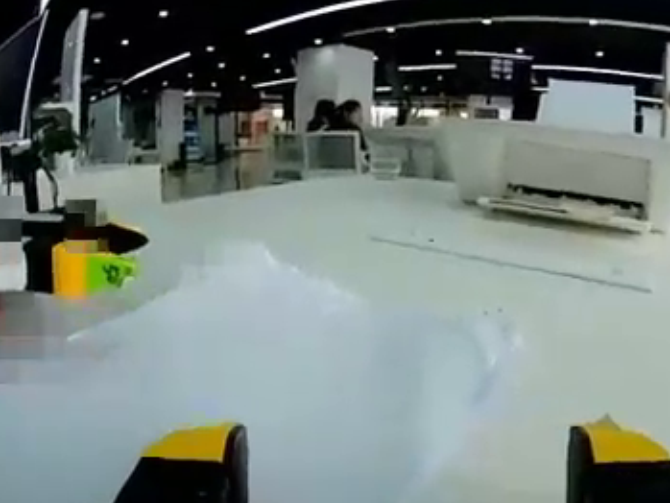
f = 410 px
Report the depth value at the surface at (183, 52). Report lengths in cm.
483.9 cm.
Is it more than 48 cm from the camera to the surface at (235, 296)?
No.
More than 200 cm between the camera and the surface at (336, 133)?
Yes.
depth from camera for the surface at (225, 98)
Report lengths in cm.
498.8 cm.
